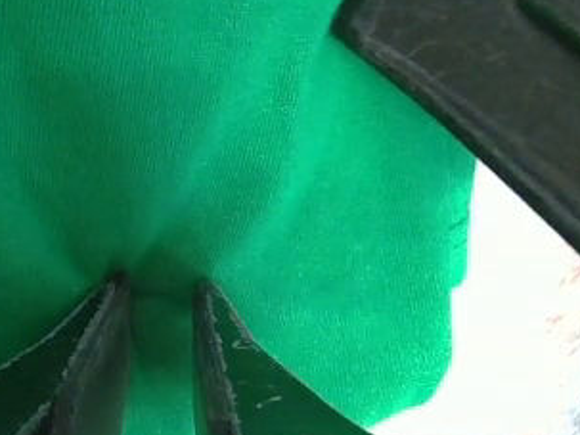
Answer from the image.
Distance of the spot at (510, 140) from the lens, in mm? 127 mm.
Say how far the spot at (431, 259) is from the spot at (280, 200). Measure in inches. 2 in.
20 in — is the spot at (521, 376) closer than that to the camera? Yes.
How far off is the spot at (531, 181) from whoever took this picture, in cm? 13 cm.
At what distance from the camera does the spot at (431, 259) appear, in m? 0.19 m.
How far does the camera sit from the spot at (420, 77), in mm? 136 mm.
